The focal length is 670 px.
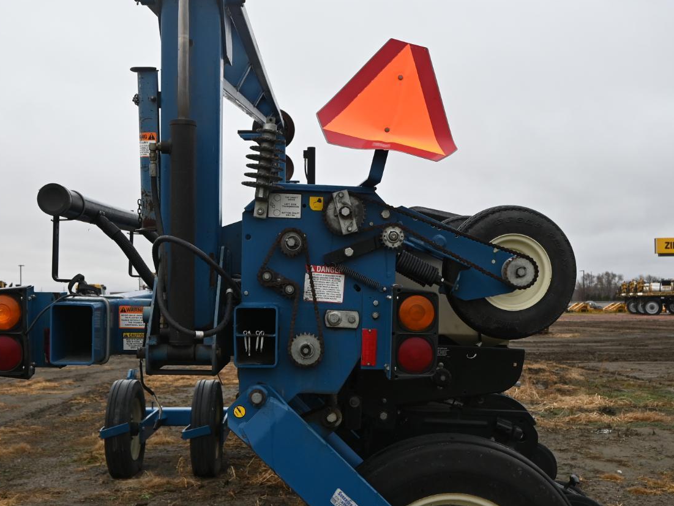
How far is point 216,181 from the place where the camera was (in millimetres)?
3080

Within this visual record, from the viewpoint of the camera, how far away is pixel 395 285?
2662 millimetres

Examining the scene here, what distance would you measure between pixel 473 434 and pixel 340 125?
5.71ft

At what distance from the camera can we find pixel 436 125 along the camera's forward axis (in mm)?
2707

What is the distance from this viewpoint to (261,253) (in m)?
2.62

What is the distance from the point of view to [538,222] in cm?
283

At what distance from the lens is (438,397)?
10.0ft

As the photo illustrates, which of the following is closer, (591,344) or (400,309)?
(400,309)

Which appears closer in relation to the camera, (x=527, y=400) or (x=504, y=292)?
(x=504, y=292)

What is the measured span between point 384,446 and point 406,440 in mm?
774

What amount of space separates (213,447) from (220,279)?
3413 mm

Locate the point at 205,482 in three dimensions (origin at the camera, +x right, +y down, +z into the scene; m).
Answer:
(-1.22, 2.14, 6.05)

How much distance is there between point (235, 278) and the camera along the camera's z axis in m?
3.08

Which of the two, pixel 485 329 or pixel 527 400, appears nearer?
pixel 485 329

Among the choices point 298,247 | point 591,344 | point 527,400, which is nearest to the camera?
point 298,247

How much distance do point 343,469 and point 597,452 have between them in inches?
241

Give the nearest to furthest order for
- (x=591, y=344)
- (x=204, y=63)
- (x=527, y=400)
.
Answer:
(x=204, y=63) → (x=527, y=400) → (x=591, y=344)

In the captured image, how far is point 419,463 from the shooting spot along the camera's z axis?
248 centimetres

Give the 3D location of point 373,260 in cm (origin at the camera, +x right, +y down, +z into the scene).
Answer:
(14, 3, 265)

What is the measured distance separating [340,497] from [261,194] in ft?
3.89

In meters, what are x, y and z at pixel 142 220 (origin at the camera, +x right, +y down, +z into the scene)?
(-1.05, -0.17, 3.59)

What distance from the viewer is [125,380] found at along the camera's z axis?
592cm

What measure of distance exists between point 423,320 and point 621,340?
26941 millimetres
